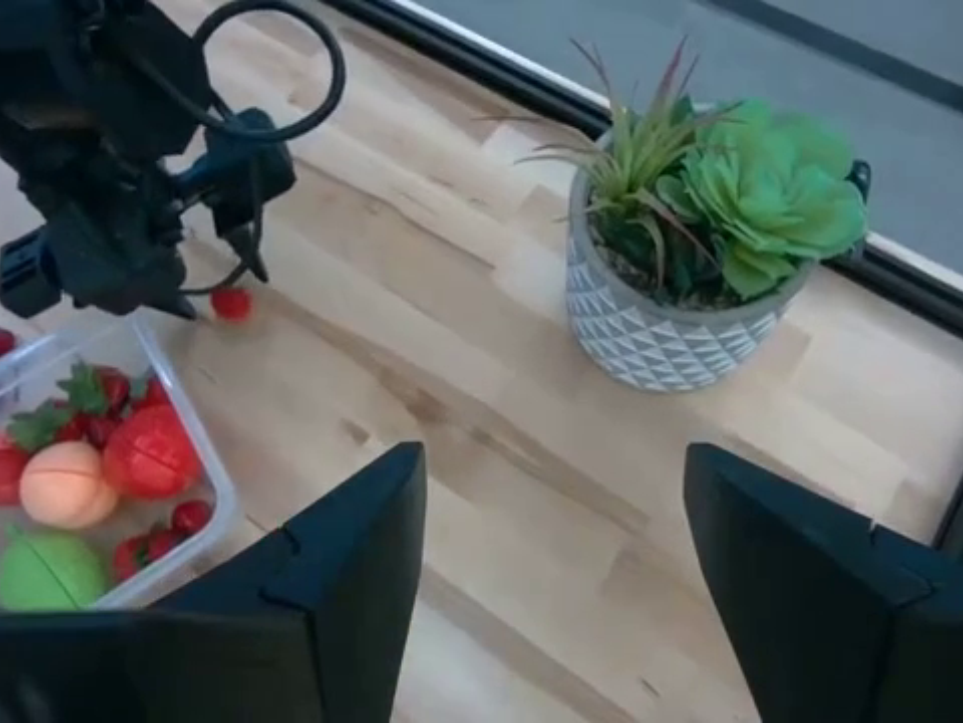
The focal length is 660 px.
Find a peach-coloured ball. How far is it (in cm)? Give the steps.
Pixel: (65, 501)
Edges: (48, 449), (79, 527)
Apparent span = sqrt((79 - 48)^2 + (527 - 449)^2) = 84 px
Physical span: about 4.9 cm
Depth = focal length * physical span / apparent span = 660 * 4.9 / 84 = 38.5 cm
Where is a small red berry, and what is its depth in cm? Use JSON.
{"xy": [229, 300], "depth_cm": 45.0}
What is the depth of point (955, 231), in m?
1.419
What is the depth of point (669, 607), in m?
0.386
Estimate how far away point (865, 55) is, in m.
1.606
